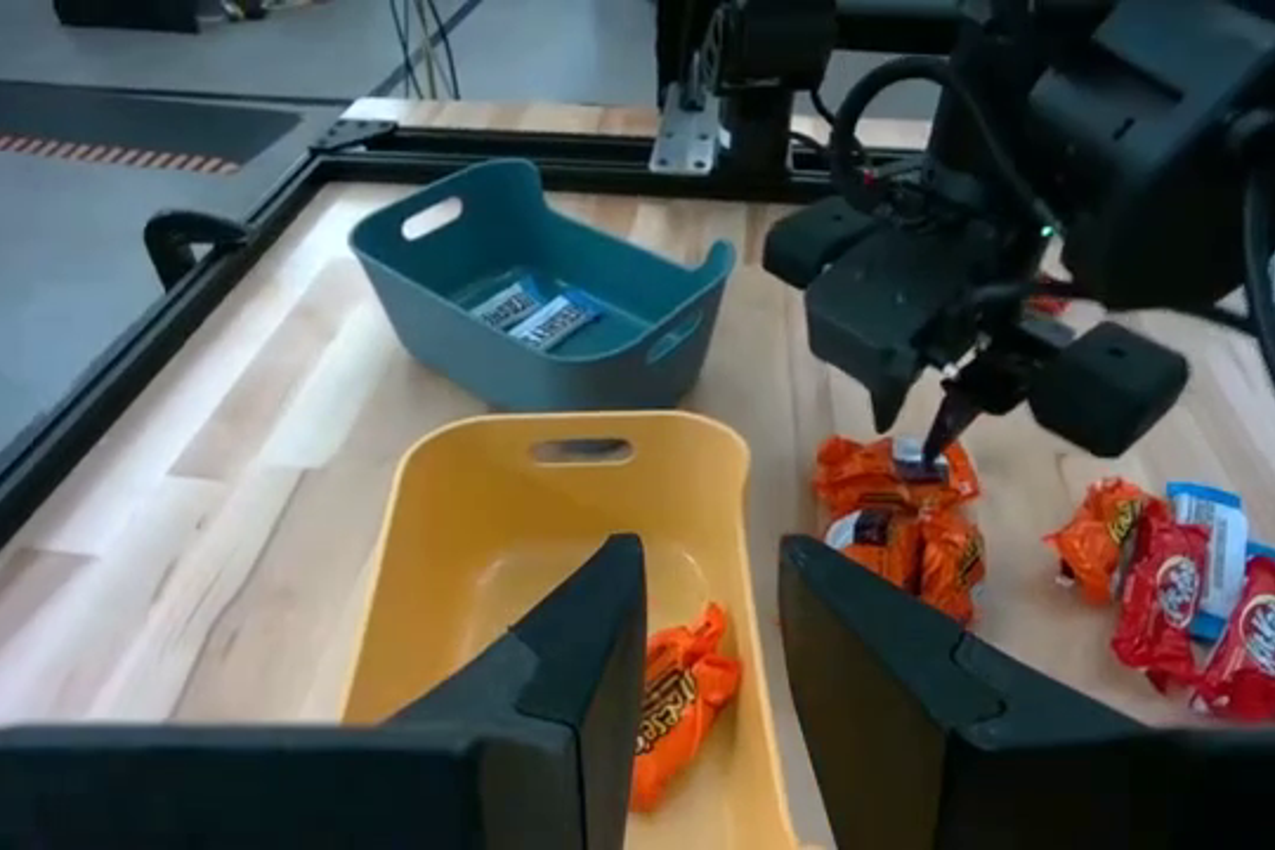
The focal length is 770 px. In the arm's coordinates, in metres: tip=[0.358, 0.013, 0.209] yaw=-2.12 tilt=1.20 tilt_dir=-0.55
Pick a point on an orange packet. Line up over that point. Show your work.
Orange packet: pixel (683, 692)
Where the gripper would land: below the picture
Offset right in the picture ≈ 0.004 m
Offset up in the picture ≈ 0.087 m
Picture right, in the arm's axes = (cos(yaw), sin(yaw)) = (cos(-2.12), sin(-2.12)) = (-0.522, -0.853)
Picture up, in the arm's axes = (-sin(yaw), cos(yaw)) = (0.853, -0.522)
Move = offset right * picture right + offset up * picture up = 0.004 * (-0.522, -0.853) + 0.087 * (0.853, -0.522) = (0.072, -0.049) m
Target = tip + move = (0.358, 0.013) + (0.072, -0.049) = (0.430, -0.036) m
Distance to move = sqrt(0.072^2 + (-0.049)^2) = 0.087 m
Already lined up (within 0.02 m)? 0.087 >= 0.02, so no
